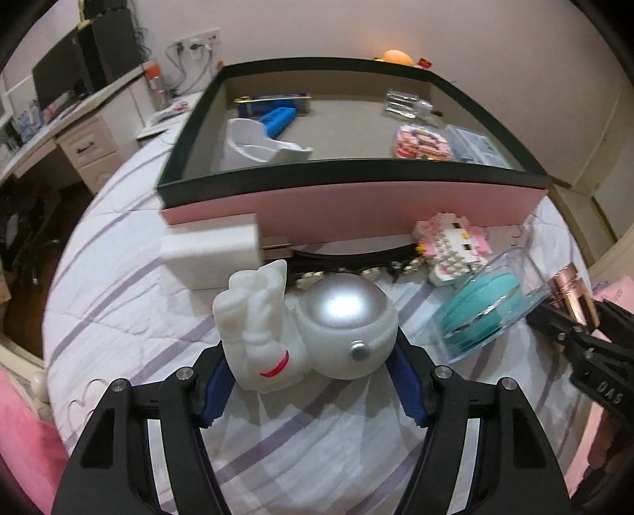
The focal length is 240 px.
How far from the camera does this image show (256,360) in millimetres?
70

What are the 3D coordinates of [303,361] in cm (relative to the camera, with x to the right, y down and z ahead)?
(-0.3, 3.3, 7.7)

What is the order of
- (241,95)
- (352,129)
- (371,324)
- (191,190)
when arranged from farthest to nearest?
(241,95) → (352,129) → (191,190) → (371,324)

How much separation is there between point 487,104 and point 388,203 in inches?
66.87

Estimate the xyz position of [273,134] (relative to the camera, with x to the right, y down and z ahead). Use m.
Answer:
(-0.033, -0.110, 0.191)

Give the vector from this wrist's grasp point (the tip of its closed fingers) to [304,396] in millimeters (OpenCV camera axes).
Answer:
(-3, 28, -29)

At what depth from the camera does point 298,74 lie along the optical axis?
230mm

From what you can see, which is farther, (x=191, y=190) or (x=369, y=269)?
(x=369, y=269)

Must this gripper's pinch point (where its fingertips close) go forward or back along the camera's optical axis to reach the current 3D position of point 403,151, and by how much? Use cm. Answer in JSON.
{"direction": "forward", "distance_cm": 3.7}

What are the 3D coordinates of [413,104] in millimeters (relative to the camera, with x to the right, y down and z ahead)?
(117, -179, 221)

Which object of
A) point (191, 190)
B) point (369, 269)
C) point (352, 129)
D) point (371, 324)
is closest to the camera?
point (371, 324)

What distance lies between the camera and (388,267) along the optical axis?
13.2 centimetres

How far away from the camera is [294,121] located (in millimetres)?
215

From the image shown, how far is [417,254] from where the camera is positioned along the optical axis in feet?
0.427

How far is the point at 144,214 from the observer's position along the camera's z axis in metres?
0.157

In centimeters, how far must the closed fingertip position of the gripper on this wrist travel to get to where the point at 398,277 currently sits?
5.7

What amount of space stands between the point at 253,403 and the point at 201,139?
0.581 feet

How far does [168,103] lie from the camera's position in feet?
2.835

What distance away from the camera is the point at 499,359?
105 millimetres

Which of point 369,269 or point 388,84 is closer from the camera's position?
point 369,269

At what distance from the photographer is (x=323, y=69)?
22.8cm

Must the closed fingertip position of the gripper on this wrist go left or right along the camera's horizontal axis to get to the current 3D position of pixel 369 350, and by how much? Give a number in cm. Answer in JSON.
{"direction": "right", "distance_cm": 1.9}

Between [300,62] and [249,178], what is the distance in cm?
23.2

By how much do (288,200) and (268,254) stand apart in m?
0.033

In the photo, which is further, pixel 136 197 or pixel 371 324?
pixel 136 197

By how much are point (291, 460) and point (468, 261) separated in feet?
0.442

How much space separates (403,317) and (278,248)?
0.078m
